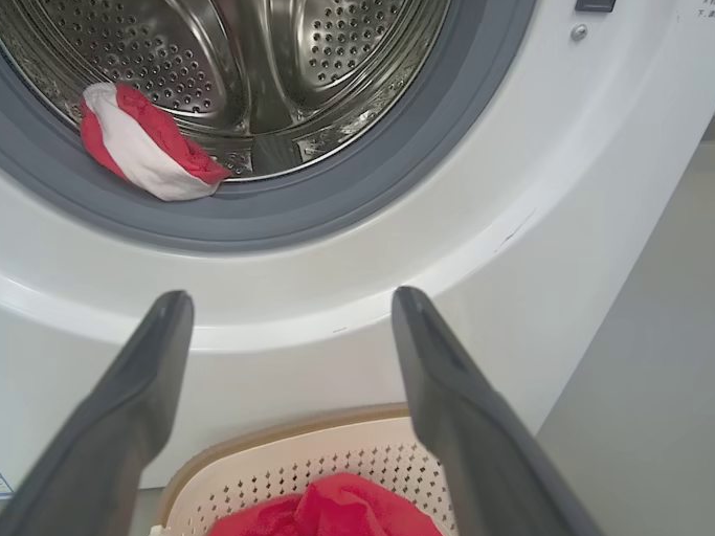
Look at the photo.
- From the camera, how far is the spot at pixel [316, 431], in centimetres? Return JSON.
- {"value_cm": 44.0}
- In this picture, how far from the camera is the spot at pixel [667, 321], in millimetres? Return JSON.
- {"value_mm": 820}
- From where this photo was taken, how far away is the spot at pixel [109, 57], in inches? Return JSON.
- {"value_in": 22.8}
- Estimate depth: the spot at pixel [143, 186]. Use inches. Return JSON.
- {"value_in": 13.2}
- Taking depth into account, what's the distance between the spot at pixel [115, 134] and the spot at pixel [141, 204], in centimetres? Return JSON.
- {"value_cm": 5.6}
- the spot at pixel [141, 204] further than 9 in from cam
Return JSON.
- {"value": true}
